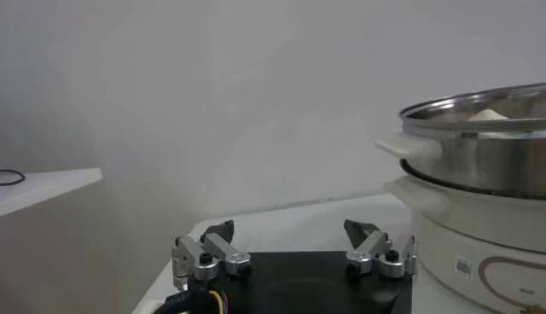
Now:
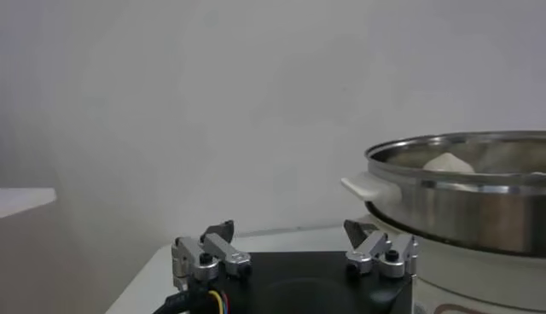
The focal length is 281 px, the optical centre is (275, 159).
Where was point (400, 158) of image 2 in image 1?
[438, 117]
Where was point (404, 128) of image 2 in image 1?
[438, 91]
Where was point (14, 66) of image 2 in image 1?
[54, 61]
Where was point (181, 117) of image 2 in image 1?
[209, 96]
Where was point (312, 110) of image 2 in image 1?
[339, 79]
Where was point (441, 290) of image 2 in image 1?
[486, 244]
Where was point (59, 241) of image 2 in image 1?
[108, 222]
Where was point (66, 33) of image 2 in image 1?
[96, 24]
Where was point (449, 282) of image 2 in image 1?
[494, 234]
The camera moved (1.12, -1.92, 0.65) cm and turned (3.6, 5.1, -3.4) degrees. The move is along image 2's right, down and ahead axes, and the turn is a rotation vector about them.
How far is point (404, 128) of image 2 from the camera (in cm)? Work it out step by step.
Match in image 1: (438, 91)
Lens distortion: small
With the camera's turn undone = (438, 91) rotated by (-3.6, -5.1, 3.4) degrees = (407, 121)
Parallax in y = 121 − 128 = -7 px, too small to triangulate
Depth ≈ 65.6 cm
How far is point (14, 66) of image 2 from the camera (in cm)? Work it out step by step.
Match in image 1: (54, 61)
Lens distortion: small
With the camera's turn undone = (54, 61) rotated by (-3.6, -5.1, 3.4) degrees = (22, 59)
Parallax in x = 22 − 14 = 8 px, too small to triangulate
Depth ≈ 61.4 cm
